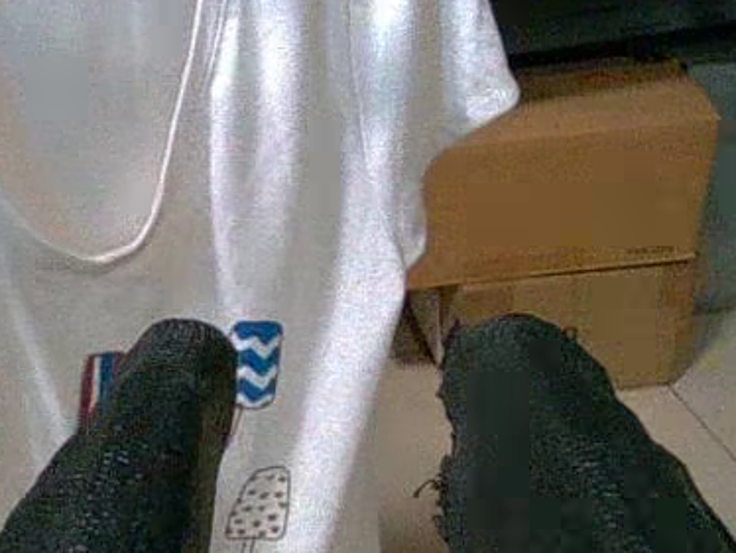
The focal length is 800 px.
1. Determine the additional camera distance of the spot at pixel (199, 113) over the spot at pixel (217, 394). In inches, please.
10.5 in
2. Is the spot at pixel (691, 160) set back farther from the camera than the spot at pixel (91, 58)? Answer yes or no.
yes
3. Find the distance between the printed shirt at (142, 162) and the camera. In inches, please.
13.8 in
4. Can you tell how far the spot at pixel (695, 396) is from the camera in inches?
45.0 in
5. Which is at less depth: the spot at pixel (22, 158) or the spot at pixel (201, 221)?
the spot at pixel (22, 158)
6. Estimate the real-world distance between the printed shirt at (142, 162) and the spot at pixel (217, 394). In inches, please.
11.2 in
